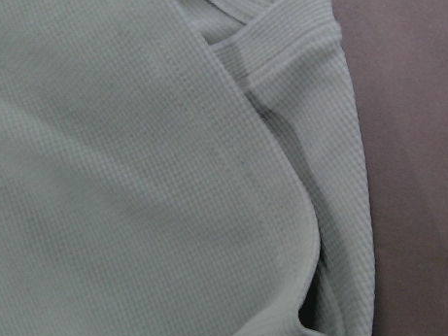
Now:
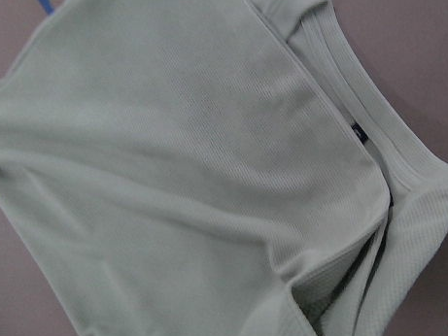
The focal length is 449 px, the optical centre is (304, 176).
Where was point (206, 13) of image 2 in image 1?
out of view
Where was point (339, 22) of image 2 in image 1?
out of view
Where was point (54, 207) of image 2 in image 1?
out of view
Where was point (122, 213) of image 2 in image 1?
out of view
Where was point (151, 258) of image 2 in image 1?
out of view
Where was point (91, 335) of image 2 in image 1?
out of view
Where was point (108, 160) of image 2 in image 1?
out of view
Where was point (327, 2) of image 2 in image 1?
out of view
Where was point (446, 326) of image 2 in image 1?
out of view
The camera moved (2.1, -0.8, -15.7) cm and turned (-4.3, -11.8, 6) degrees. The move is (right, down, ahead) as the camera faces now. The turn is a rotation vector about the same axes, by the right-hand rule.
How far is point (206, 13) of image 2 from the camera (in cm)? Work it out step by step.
Same point in image 1: out of view, so can't triangulate
Estimated depth: about 34.5 cm
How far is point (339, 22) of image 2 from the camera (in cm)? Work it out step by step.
Same point in image 1: out of view, so can't triangulate
Estimated depth: about 31.5 cm
